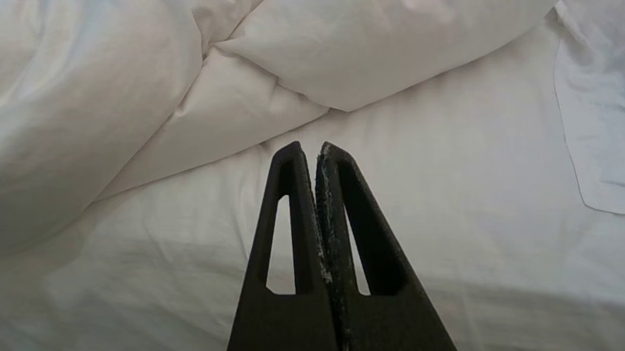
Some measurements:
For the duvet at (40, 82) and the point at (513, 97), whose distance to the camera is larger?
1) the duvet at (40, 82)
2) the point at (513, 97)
2) the point at (513, 97)
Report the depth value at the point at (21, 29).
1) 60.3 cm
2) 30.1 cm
2) 30.1 cm
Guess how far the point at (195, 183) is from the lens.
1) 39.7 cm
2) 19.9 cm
1) 39.7 cm
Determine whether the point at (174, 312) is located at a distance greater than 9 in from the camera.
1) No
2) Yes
2) Yes
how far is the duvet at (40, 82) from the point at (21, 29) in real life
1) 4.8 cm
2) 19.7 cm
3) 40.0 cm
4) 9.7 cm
1) 4.8 cm
